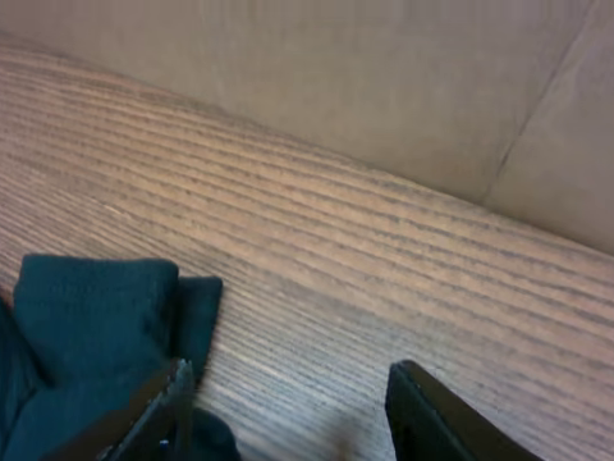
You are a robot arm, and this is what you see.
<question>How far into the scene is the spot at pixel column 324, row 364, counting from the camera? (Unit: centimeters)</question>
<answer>The spot at pixel column 324, row 364 sits about 15.3 cm away.</answer>
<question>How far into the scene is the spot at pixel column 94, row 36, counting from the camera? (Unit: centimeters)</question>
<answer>The spot at pixel column 94, row 36 sits about 23.1 cm away.</answer>
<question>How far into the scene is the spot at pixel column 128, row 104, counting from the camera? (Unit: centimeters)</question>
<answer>The spot at pixel column 128, row 104 sits about 23.5 cm away.</answer>
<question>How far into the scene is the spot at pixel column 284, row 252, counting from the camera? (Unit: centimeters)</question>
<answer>The spot at pixel column 284, row 252 sits about 18.0 cm away.</answer>
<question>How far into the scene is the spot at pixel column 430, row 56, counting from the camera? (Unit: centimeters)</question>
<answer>The spot at pixel column 430, row 56 sits about 15.2 cm away.</answer>
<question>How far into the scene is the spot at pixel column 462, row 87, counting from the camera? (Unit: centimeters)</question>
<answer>The spot at pixel column 462, row 87 sits about 15.5 cm away.</answer>
